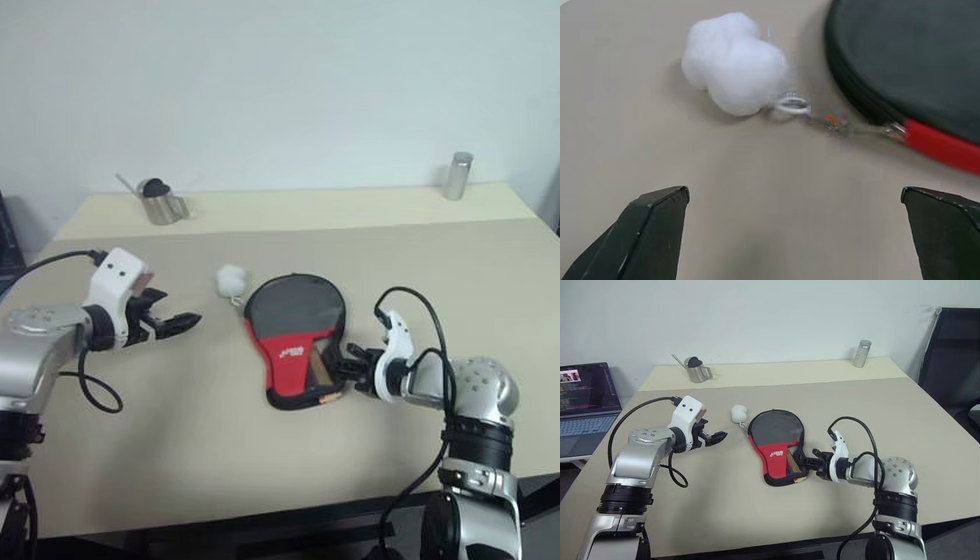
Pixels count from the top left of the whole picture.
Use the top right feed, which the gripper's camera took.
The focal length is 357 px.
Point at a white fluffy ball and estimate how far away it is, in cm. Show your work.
Location: (734, 64)
Endpoints: (696, 24), (770, 105)
Apparent size = sqrt((770 - 696)^2 + (105 - 24)^2) = 110 px
Real size: about 5.7 cm
Distance = focal length * real size / apparent size = 357 * 5.7 / 110 = 18.5 cm
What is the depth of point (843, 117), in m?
0.18
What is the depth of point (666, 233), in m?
0.08
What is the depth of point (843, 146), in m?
0.17
